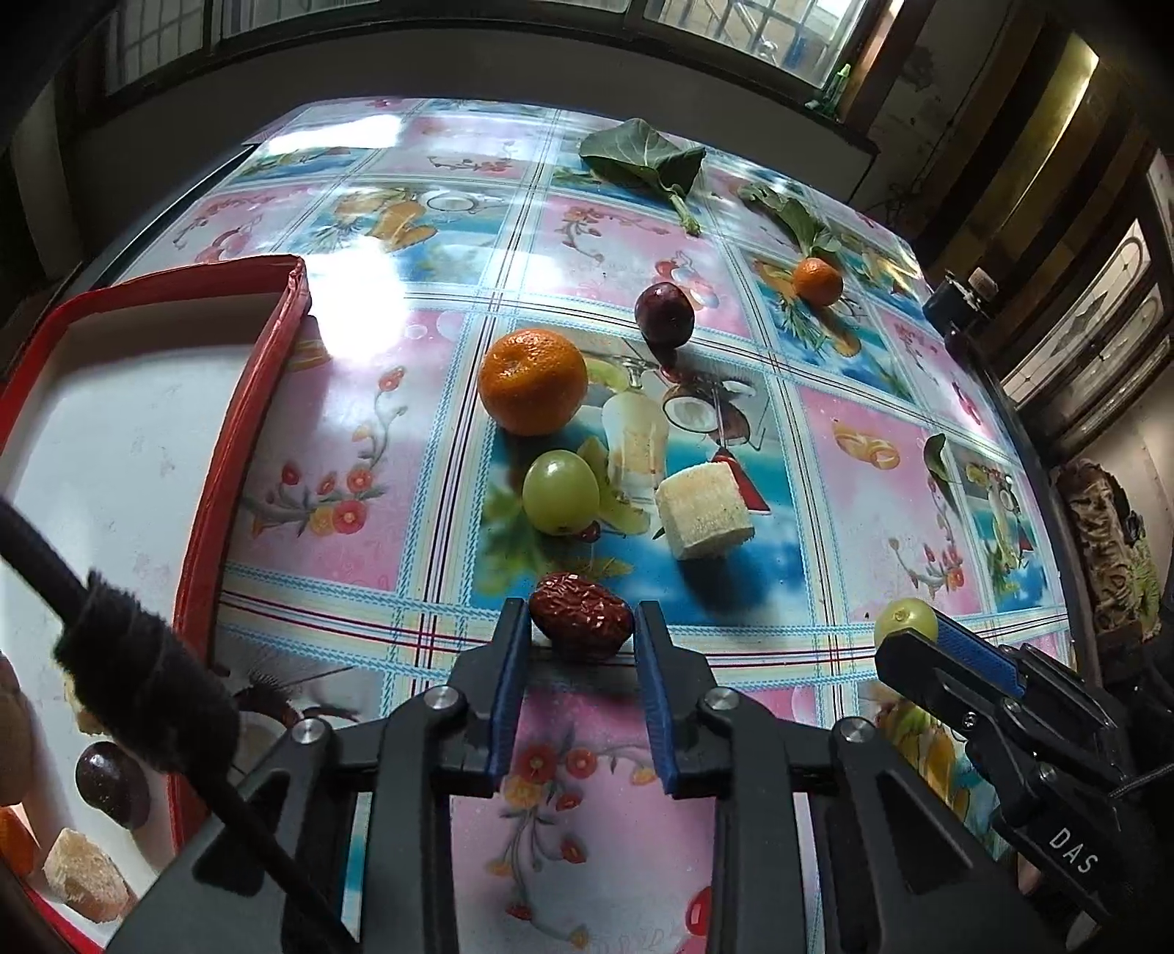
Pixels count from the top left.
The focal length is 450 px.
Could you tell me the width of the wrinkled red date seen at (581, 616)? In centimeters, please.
Around 3 cm.
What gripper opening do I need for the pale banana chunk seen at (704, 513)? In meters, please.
Around 0.03 m.
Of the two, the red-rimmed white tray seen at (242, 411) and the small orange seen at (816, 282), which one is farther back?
The small orange.
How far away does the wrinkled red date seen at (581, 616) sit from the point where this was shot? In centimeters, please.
Around 11 cm.
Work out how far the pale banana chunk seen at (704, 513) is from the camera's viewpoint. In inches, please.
Around 5 in.
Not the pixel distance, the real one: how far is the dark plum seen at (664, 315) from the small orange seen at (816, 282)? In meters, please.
Around 0.15 m.
